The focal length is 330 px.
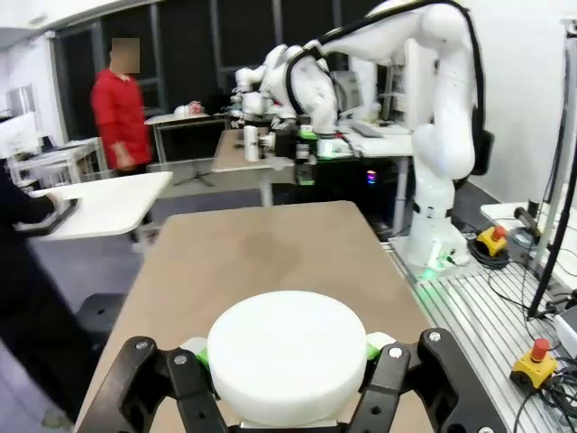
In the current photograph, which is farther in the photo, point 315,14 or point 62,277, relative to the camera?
point 315,14

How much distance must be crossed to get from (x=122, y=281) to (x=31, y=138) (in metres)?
2.234

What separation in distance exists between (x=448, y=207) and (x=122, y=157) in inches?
78.76

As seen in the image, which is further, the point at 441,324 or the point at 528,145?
the point at 528,145

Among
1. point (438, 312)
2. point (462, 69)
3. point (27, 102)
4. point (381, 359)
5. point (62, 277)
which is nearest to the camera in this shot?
point (381, 359)

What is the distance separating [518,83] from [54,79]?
601.8 centimetres

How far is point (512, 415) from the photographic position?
443 millimetres

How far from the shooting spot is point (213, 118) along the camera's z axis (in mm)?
4106

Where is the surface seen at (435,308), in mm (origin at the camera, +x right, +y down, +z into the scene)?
(378, 217, 752)

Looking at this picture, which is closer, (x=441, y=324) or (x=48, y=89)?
(x=441, y=324)

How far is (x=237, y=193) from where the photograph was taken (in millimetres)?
3500

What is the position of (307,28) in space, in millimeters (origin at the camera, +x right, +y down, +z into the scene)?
(299, -2760, 4079)

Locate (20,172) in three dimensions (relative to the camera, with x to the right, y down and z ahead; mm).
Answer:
(-3181, -594, 2932)

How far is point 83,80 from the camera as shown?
4.026 m

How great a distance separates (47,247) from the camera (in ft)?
8.976

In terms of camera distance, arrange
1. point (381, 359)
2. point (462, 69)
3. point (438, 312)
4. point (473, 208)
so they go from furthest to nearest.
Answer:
point (473, 208) → point (438, 312) → point (462, 69) → point (381, 359)

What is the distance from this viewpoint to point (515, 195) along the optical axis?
103.37 inches

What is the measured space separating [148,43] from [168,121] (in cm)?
128.1

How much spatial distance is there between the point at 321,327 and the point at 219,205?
3201mm

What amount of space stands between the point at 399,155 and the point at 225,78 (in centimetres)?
332.1

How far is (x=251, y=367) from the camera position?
0.096 m

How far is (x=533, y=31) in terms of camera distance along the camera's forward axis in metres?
1.864

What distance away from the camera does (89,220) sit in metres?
1.015
